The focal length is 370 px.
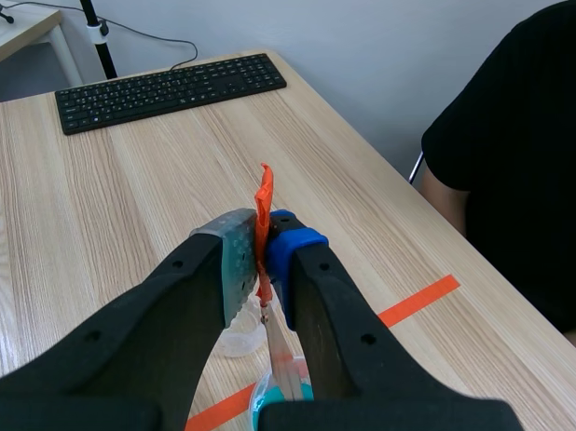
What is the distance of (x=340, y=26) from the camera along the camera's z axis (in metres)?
0.781

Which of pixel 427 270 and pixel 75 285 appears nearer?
pixel 75 285

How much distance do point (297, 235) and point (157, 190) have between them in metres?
0.503

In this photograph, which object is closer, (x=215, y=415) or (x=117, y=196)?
(x=215, y=415)

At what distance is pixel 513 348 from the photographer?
43.2 cm

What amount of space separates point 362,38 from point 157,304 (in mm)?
844

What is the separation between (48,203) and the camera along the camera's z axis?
0.537 meters

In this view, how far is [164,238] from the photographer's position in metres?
0.511

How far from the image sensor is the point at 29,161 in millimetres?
588

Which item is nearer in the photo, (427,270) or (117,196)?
(427,270)

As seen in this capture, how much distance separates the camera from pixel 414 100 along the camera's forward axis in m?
0.869

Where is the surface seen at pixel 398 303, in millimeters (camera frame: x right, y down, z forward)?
(142, 113, 465)

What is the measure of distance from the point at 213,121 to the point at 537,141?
1.690 feet

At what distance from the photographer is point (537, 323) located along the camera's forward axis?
45.4 cm

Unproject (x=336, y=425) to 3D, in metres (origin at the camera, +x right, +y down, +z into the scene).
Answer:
(0.006, 0.025, 0.043)

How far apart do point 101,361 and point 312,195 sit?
526 millimetres

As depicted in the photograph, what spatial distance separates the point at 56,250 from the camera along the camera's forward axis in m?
0.488
